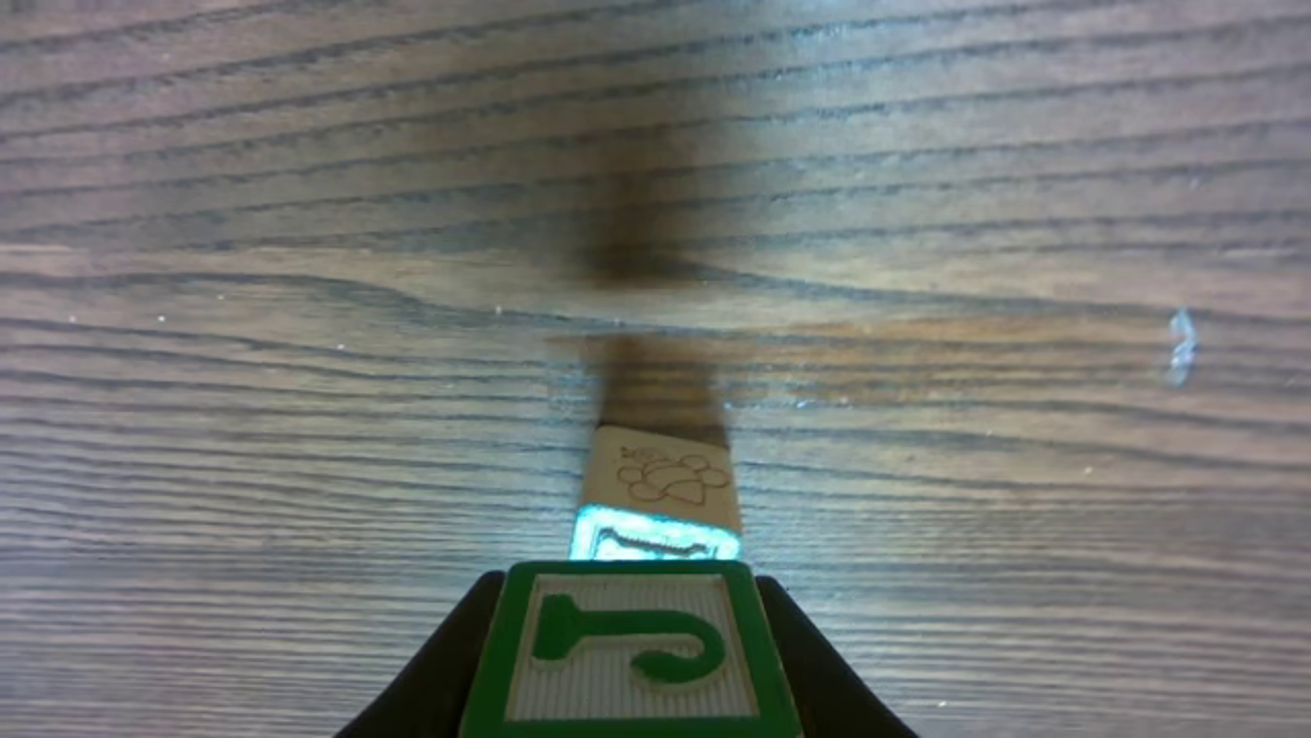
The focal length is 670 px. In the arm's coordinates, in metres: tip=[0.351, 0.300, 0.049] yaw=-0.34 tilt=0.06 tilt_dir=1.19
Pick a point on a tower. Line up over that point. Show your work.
Tower: at (656, 488)
Going straight down, the gripper lands at: (649, 485)
Gap right in the image ≈ 0.001 m
Gap up in the image ≈ -0.002 m
Image right, in the arm's axes = (cos(yaw), sin(yaw)) = (cos(-0.34), sin(-0.34)) = (0.943, -0.333)
Image up, in the arm's axes = (-sin(yaw), cos(yaw)) = (0.333, 0.943)
Move = gap right * image right + gap up * image up = 0.001 * (0.943, -0.333) + (-0.002) * (0.333, 0.943) = (0.000, -0.002) m
New position = tip + move = (0.351, 0.300) + (0.000, -0.002) = (0.351, 0.298) m
Length of the move = sqrt(0.000^2 + (-0.002)^2) = 0.002 m
Already lined up (within 0.02 m)? 0.002 < 0.02, so yes
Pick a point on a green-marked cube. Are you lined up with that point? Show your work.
Green-marked cube: at (629, 640)
Going straight down, the gripper lands at: (649, 485)
Gap right in the image ≈ -0.002 m
Gap up in the image ≈ 0.012 m (measured parallel to the ground, though from here the point appears below the landing spot)
Image right, in the arm's axes = (cos(yaw), sin(yaw)) = (cos(-0.34), sin(-0.34)) = (0.943, -0.333)
Image up, in the arm's axes = (-sin(yaw), cos(yaw)) = (0.333, 0.943)
Move = gap right * image right + gap up * image up = -0.002 * (0.943, -0.333) + 0.012 * (0.333, 0.943) = (0.002, 0.012) m
New position = tip + move = (0.351, 0.300) + (0.002, 0.012) = (0.353, 0.312) m
Length of the move = sqrt(0.002^2 + 0.012^2) = 0.012 m
Lined up (within 0.02 m)? 0.012 < 0.02, so yes
